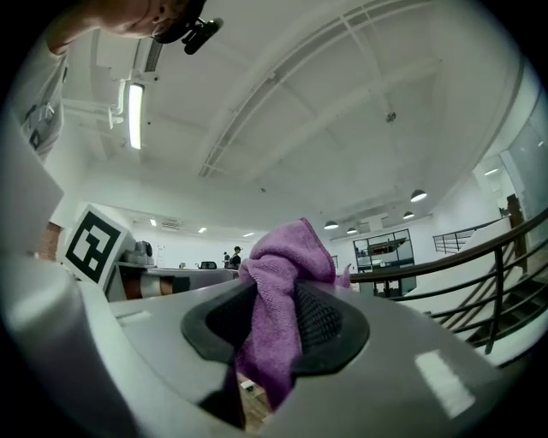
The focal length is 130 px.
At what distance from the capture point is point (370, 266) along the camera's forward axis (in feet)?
21.845

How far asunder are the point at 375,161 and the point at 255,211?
13.512 ft

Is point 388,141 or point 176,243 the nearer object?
point 388,141

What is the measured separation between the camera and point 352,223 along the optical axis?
23.503 feet

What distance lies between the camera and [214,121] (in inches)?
70.25

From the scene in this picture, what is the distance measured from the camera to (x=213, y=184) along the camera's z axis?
131.47 inches

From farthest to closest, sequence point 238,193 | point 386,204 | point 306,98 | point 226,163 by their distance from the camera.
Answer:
point 386,204
point 238,193
point 226,163
point 306,98

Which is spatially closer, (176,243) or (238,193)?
(238,193)

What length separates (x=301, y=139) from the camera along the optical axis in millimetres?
2407

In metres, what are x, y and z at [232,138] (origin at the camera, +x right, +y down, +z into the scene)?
(-0.833, -1.433, 2.104)

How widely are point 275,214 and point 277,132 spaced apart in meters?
2.807

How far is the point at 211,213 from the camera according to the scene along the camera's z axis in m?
3.279

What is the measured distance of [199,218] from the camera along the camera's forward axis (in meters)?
3.048

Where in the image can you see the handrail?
(425, 268)

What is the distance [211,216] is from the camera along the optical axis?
325.8cm

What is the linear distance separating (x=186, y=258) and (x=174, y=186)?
570.6 cm

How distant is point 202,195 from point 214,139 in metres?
1.600

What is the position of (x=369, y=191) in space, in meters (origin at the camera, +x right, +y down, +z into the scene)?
(3.819, -1.008, 4.641)
